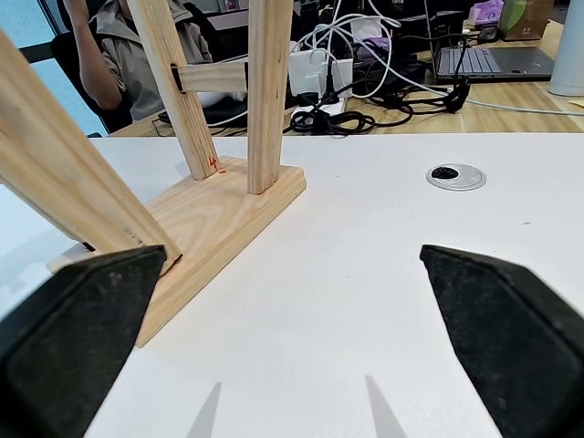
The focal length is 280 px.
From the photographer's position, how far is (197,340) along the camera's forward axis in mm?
195

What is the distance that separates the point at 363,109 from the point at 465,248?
0.419 m

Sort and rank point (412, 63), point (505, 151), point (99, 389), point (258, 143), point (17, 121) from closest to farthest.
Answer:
point (99, 389) → point (17, 121) → point (258, 143) → point (505, 151) → point (412, 63)

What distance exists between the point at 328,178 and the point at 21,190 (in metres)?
0.280

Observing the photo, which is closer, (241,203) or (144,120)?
(241,203)

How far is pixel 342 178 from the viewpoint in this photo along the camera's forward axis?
13.44 inches

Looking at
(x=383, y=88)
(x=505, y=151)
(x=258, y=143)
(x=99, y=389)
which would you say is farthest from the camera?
(x=383, y=88)

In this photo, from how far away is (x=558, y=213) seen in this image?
240 millimetres

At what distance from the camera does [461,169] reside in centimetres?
31.7

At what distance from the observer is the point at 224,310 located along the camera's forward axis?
21.2 cm

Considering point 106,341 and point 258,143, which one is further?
point 258,143

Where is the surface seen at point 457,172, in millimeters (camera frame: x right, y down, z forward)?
(187, -72, 313)

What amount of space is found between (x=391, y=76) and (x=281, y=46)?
19.32 inches

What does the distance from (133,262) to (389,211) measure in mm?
245

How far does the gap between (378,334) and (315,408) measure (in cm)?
5.9

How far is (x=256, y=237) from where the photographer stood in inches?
10.87

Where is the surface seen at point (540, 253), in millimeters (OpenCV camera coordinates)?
(189, 13, 210)

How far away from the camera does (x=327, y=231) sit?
26.7 cm

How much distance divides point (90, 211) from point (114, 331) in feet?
0.414

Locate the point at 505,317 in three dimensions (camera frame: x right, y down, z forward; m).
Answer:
(0.046, 0.018, 0.060)

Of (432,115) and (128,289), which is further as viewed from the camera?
(432,115)

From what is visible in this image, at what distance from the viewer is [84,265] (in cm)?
6.6

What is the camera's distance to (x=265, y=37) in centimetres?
21.2
